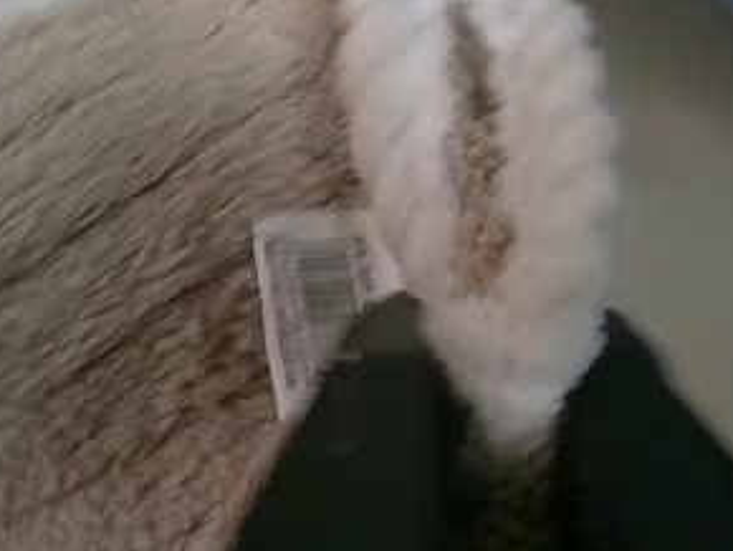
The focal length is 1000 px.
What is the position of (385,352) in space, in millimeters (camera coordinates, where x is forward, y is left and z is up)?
(71, -1, -5)

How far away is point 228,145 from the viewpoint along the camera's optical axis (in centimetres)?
10.8

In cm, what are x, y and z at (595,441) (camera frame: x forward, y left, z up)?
(6.6, -1.5, -1.1)

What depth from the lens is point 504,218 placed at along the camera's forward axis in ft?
0.248

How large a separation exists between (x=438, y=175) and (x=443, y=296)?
0.010 meters

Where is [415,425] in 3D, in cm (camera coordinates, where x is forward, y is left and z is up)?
(6.5, -0.3, -1.0)

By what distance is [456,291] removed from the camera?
0.076m

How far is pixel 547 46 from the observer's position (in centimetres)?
8.4

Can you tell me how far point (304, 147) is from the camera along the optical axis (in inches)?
4.16

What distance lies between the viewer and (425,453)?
0.210 feet

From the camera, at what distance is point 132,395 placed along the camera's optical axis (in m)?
0.100

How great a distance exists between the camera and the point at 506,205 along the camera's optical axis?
0.250 ft

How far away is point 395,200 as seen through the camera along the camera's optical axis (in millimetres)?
82

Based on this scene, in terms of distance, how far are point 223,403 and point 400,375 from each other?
0.037 m
